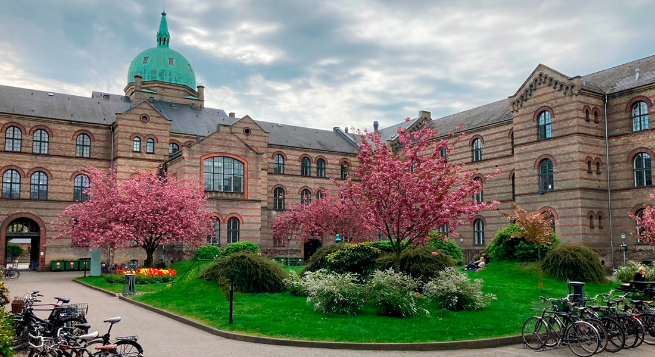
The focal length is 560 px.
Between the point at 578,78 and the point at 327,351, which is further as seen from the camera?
the point at 578,78

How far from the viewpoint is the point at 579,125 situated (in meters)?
39.7

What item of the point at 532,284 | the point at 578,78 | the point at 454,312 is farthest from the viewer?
the point at 578,78

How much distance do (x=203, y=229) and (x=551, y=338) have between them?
27020 millimetres

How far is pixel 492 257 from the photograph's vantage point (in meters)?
31.9

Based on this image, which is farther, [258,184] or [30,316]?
[258,184]

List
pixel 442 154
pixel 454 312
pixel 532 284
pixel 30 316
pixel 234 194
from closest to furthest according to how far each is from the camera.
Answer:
pixel 30 316, pixel 454 312, pixel 532 284, pixel 234 194, pixel 442 154

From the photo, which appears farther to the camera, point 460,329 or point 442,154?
point 442,154

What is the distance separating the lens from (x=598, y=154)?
133ft

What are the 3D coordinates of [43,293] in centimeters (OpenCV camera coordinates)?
(-1328, 538, 2622)

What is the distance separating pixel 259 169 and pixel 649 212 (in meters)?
29.8

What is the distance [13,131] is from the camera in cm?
4531

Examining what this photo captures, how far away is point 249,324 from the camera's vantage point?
1587cm

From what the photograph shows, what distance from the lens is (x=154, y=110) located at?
49.2 m

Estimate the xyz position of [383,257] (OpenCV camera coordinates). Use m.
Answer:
(2.30, 3.25, 22.97)

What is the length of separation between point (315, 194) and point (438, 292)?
38.9m

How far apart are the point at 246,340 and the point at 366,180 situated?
7.91 metres

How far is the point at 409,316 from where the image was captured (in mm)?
17125

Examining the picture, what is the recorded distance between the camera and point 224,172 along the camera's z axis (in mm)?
47344

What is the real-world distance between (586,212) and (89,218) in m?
32.9

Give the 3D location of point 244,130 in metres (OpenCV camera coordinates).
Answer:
(-7.75, -4.53, 52.41)

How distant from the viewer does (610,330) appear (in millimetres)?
13539

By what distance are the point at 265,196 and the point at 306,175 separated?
5.76m
